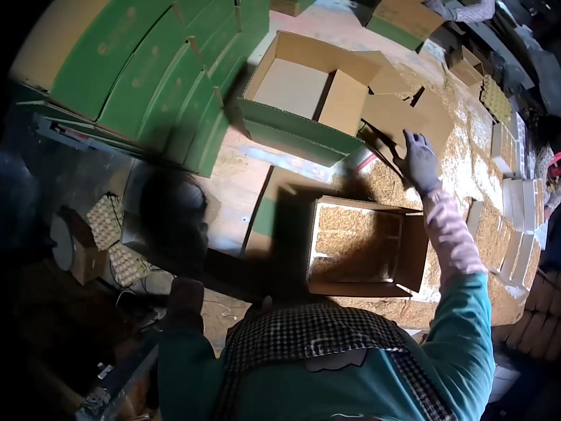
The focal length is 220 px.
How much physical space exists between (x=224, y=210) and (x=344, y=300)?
0.480 meters

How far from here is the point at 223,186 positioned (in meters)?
0.601

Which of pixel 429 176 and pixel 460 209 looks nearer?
pixel 429 176

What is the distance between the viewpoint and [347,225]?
0.486m

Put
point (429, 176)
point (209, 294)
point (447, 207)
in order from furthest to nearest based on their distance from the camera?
point (209, 294) → point (429, 176) → point (447, 207)

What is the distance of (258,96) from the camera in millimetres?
435

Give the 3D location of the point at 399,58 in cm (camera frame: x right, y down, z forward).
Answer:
(46.0, -62.7, 61.1)

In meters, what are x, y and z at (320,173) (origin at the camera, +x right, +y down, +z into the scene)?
(0.113, -0.108, 0.610)

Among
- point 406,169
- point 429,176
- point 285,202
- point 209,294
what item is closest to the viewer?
point 429,176

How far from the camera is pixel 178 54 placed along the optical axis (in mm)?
251

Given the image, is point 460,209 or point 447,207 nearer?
point 447,207

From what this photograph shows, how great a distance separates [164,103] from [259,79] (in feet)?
0.811

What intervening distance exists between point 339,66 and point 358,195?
0.361 meters

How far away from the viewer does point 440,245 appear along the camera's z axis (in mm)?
305

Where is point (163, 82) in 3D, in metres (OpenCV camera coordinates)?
(-0.189, -0.194, 0.254)

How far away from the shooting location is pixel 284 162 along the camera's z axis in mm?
610

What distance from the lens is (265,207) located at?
569 millimetres

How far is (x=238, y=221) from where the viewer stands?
599 mm

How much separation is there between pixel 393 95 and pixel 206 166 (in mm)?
639

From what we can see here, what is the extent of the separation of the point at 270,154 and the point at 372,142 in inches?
11.91

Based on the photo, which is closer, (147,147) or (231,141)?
(147,147)

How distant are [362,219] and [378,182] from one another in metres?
0.186

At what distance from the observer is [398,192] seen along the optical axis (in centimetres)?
59.4
